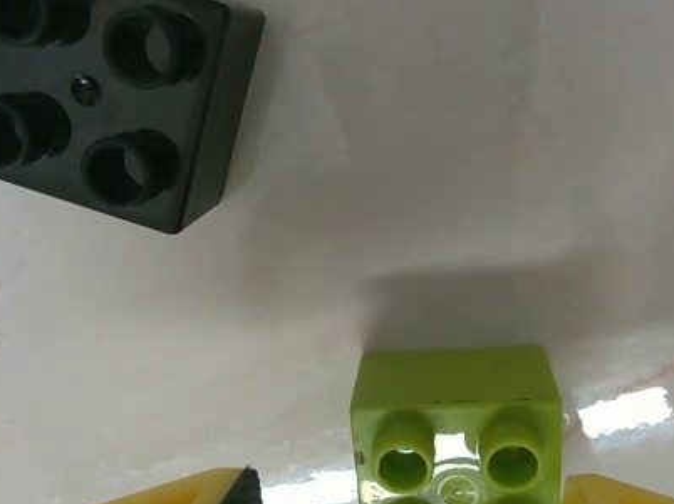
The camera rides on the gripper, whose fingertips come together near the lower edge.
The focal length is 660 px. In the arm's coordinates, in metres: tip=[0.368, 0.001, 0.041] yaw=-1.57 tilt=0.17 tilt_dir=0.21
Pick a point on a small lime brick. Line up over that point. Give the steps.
Small lime brick: pixel (456, 462)
Spot straight below the gripper: (411, 486)
Gap right in the picture ≈ 0.007 m
Gap up in the picture ≈ 0.003 m
Picture right, in the arm's axes = (cos(yaw), sin(yaw)) = (cos(-1.57), sin(-1.57)) = (0.001, -1.000)
Picture up, in the arm's axes = (-sin(yaw), cos(yaw)) = (1.000, 0.001)
Move = gap right * picture right + gap up * picture up = 0.007 * (0.001, -1.000) + 0.003 * (1.000, 0.001) = (0.003, -0.007) m
Target = tip + move = (0.368, 0.001) + (0.003, -0.007) = (0.371, -0.006) m
Length of the move = sqrt(0.003^2 + (-0.007)^2) = 0.008 m
Already lined up (within 0.02 m)? 0.008 < 0.02, so yes
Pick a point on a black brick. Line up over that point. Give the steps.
Black brick: pixel (103, 77)
Spot straight below the gripper: (411, 486)
Gap right in the picture ≈ -0.041 m
Gap up in the picture ≈ 0.058 m
Picture right, in the arm's axes = (cos(yaw), sin(yaw)) = (cos(-1.57), sin(-1.57)) = (0.001, -1.000)
Picture up, in the arm's axes = (-sin(yaw), cos(yaw)) = (1.000, 0.001)
Move = gap right * picture right + gap up * picture up = -0.041 * (0.001, -1.000) + 0.058 * (1.000, 0.001) = (0.058, 0.041) m
Target = tip + move = (0.368, 0.001) + (0.058, 0.041) = (0.426, 0.042) m
Length of the move = sqrt(0.058^2 + 0.041^2) = 0.071 m
Already lined up (within 0.02 m)? 0.071 >= 0.02, so no
